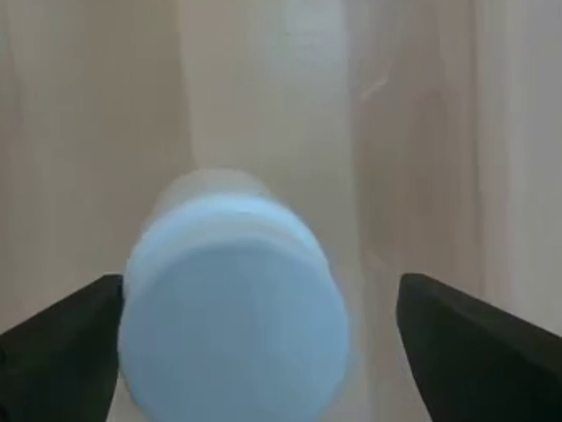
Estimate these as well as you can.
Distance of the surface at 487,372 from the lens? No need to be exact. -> 8 centimetres.
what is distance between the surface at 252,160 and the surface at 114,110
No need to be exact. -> 4 centimetres.
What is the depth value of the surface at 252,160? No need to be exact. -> 15 centimetres.
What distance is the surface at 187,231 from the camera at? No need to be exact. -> 8 centimetres.
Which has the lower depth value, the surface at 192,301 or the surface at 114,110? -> The surface at 192,301.
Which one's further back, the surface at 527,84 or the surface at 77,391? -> The surface at 527,84.
